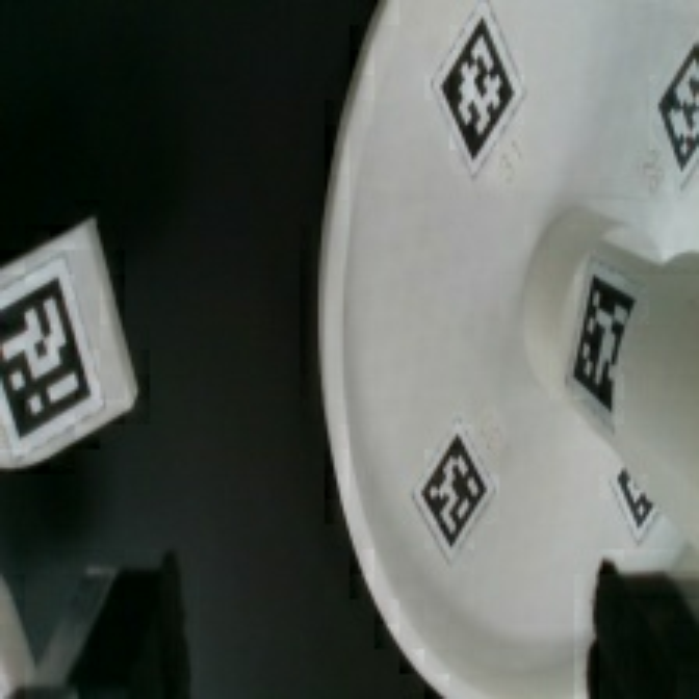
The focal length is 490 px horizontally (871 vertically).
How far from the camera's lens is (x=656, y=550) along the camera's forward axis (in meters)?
0.225

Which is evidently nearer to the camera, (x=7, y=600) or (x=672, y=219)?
(x=7, y=600)

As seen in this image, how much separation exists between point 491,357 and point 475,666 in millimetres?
74

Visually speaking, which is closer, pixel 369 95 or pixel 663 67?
pixel 369 95

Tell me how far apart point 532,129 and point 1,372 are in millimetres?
176

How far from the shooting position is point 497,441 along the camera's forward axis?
20.2 centimetres

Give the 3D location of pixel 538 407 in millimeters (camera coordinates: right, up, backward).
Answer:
(76, -15, -203)

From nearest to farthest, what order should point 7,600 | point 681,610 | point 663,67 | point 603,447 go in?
point 681,610 < point 7,600 < point 663,67 < point 603,447

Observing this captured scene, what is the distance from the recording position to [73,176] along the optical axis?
0.163 metres

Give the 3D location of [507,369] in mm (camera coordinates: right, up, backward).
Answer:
(61, -6, -198)

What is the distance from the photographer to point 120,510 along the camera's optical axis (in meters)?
0.183

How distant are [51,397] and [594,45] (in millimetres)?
192

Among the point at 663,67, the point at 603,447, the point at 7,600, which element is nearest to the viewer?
the point at 7,600

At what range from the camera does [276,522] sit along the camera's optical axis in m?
0.194

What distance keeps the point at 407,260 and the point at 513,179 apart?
0.044 metres

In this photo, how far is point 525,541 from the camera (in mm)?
212

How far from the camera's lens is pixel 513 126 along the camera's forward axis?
184 mm

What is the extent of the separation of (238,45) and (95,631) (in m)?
0.124

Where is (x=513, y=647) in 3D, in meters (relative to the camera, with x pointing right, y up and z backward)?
(0.070, -0.075, -0.216)

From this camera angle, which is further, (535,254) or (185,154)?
(535,254)

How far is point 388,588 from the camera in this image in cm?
18.8

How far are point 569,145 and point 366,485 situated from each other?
0.106 metres

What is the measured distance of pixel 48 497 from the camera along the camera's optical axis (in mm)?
177
